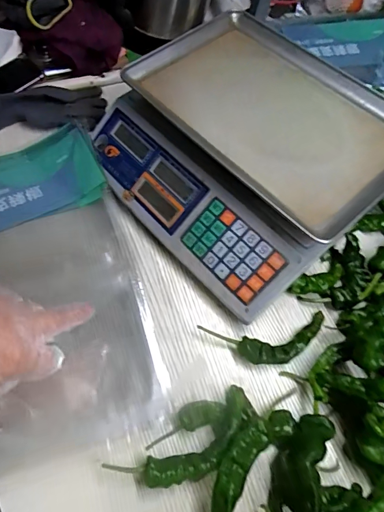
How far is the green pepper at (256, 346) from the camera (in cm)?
44.6
